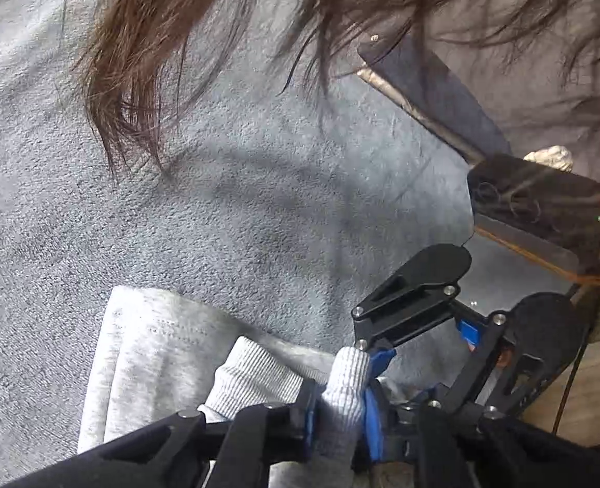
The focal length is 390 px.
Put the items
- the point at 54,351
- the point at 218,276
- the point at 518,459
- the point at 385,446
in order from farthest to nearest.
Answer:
the point at 218,276, the point at 54,351, the point at 385,446, the point at 518,459

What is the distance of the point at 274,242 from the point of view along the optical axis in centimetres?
27.8

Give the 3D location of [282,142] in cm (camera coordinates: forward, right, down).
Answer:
(33.5, -1.6, -9.1)

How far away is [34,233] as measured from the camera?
18.7 centimetres

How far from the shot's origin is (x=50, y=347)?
0.167 m

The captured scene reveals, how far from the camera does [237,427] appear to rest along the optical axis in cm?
8.5

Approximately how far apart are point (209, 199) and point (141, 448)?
0.208 meters

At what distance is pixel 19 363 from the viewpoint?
154 millimetres

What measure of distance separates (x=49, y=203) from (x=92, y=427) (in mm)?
133

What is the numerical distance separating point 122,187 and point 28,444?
164 millimetres

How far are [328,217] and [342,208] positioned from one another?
0.075ft

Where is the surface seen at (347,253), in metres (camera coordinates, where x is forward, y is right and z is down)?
(0.315, 0.039, 0.008)

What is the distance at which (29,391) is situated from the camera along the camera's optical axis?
15.1 centimetres

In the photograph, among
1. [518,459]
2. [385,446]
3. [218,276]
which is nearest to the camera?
[518,459]

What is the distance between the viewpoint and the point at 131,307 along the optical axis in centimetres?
19.3

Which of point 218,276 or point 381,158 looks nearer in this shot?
point 218,276

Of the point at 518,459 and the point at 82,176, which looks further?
the point at 82,176

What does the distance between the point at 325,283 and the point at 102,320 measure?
162 mm

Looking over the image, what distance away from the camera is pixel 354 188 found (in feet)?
1.180

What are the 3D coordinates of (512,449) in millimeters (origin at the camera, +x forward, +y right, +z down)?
(64, 45, 43)

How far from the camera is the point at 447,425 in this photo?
0.080 m
